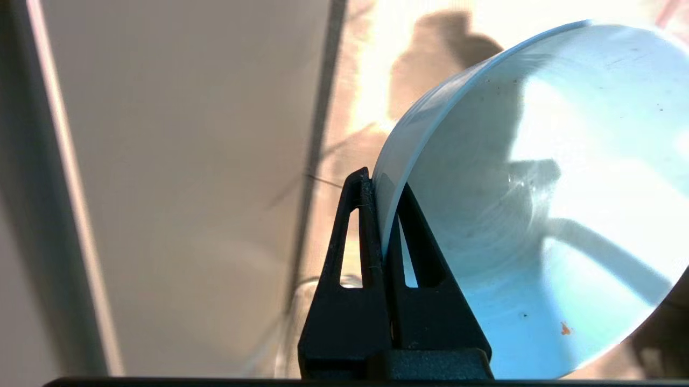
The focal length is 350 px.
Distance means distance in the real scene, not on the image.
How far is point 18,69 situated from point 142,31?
6.9 cm

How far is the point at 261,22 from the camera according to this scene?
0.325 meters

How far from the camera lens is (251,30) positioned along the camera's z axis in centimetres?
31.5

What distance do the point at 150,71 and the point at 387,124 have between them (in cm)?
37.3

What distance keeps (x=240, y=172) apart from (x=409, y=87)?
28.0 cm

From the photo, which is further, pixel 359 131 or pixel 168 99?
pixel 359 131

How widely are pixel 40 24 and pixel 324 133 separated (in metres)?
0.436

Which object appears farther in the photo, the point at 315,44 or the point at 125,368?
the point at 315,44

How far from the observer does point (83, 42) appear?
0.186 meters

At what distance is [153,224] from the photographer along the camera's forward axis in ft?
0.916

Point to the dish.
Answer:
[538,215]

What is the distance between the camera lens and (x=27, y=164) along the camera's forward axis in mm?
190

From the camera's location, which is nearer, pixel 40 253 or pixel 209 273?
pixel 40 253

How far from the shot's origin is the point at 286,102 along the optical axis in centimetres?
42.3

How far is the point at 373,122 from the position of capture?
550 mm

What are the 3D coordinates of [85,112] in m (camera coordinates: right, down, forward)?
(-0.150, -0.050, 0.199)

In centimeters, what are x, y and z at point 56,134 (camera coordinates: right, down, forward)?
(-16.0, -3.6, 19.0)

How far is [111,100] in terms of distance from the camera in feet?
0.693
